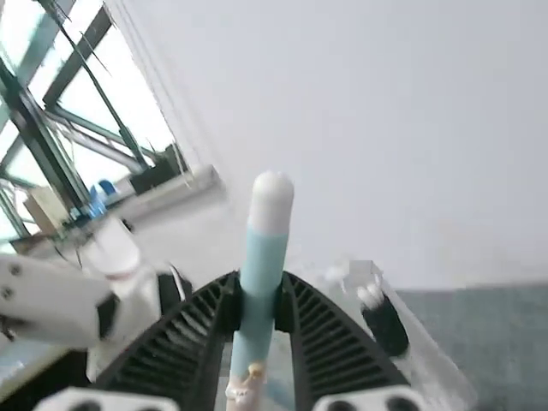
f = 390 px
Q: which is deeper the spot at (421, 304) or the spot at (515, 114)
A: the spot at (421, 304)
Q: depth of the spot at (154, 242)
A: 37.9 inches
Q: So is the spot at (392, 31) further from the camera than 30 inches, would you say?
A: no
Q: Where along the depth axis is the spot at (460, 332), counting from the camera?
A: 16.6 inches
Q: The spot at (347, 157) is less than 10 inches from camera, true?
A: no
Q: What is the depth value of the spot at (235, 218)?
A: 29.1 inches
